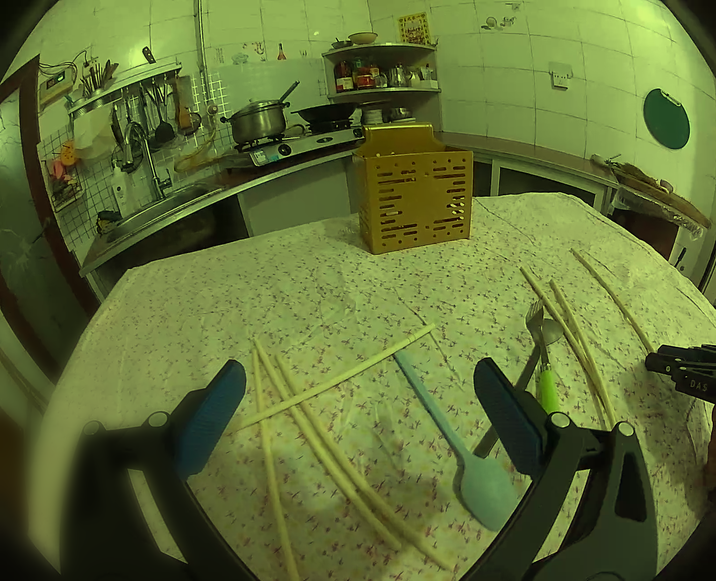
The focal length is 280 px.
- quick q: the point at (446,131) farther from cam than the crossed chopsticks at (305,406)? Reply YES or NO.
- YES
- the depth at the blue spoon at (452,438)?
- about 16.1 centimetres
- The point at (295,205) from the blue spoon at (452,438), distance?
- about 109.5 centimetres
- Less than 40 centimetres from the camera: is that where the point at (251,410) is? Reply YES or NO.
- YES
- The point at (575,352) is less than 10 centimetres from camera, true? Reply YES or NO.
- NO
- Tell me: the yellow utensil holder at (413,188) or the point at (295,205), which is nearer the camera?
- the yellow utensil holder at (413,188)
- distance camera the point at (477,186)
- about 118.0 centimetres
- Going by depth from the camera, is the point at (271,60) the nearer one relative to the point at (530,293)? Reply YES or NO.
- NO
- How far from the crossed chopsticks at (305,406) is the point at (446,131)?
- about 195.7 centimetres
